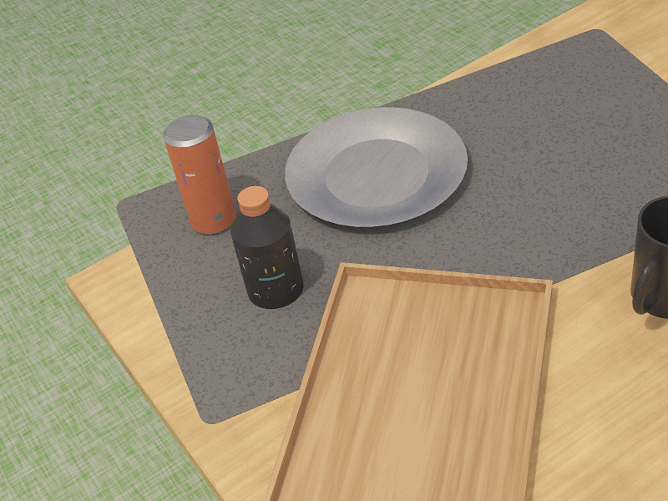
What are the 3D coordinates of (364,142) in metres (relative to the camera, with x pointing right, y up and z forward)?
(0.036, 0.129, 1.230)

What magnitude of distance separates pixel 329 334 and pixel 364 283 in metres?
0.075

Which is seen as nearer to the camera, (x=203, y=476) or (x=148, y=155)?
(x=203, y=476)

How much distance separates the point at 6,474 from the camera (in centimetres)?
173.0

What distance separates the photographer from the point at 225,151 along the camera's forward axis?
7.468 ft

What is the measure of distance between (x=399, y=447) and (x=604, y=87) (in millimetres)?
571

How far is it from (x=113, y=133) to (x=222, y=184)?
1335mm

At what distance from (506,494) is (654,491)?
0.122 meters

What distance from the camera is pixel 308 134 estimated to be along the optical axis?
4.046ft

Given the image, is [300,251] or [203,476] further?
[300,251]

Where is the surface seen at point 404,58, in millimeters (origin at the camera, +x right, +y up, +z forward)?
(168, 455, 2440)

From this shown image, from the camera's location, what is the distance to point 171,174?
7.358ft

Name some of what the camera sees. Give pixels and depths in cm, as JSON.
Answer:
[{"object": "mug", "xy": [651, 260], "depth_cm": 93.1}, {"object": "plate", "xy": [376, 166], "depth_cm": 119.6}]

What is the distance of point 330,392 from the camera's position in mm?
973

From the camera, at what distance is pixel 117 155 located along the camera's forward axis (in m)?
2.317

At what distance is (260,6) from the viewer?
2.694 metres

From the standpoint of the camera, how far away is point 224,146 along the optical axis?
229.0 centimetres

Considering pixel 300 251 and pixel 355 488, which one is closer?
pixel 355 488
